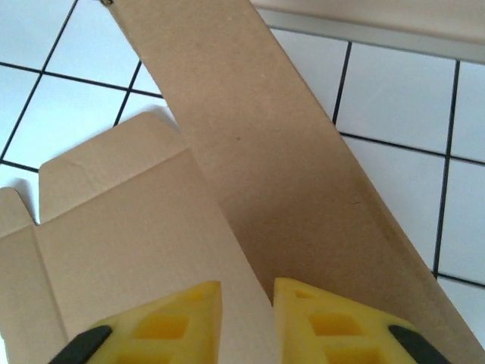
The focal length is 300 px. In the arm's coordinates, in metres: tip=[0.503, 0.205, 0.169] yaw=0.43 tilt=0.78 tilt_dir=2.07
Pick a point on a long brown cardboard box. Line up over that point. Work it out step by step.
Long brown cardboard box: pixel (311, 221)
Going straight down, the gripper lands at: (260, 288)
Error right in the image ≈ 0.020 m
Error up in the image ≈ 0.023 m
Image right, in the arm's axes = (cos(yaw), sin(yaw)) = (cos(0.43), sin(0.43)) = (0.909, 0.417)
Image up, in the arm's axes = (-sin(yaw), cos(yaw)) = (-0.417, 0.909)
Move = error right * image right + error up * image up = 0.020 * (0.909, 0.417) + 0.023 * (-0.417, 0.909) = (0.009, 0.029) m
New position = tip + move = (0.503, 0.205) + (0.009, 0.029) = (0.512, 0.234) m
Length of the move = sqrt(0.009^2 + 0.029^2) = 0.030 m
Lined up before the move (within 0.02 m)? 0.030 >= 0.02, so no
